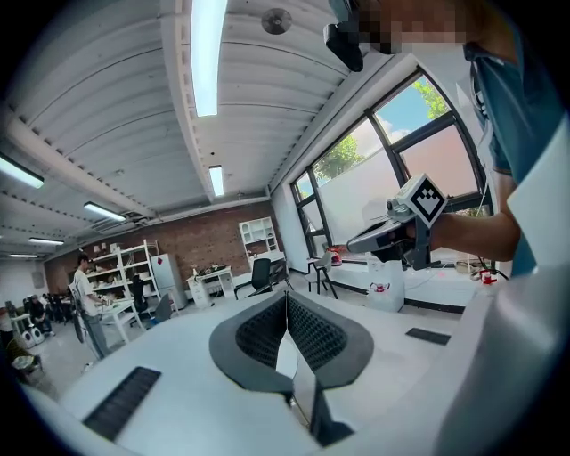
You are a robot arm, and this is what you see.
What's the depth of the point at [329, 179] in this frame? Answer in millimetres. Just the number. 2774
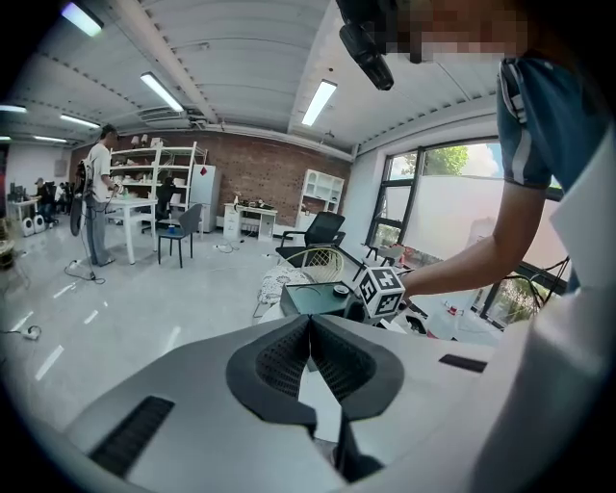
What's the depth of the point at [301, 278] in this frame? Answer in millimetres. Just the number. 1109
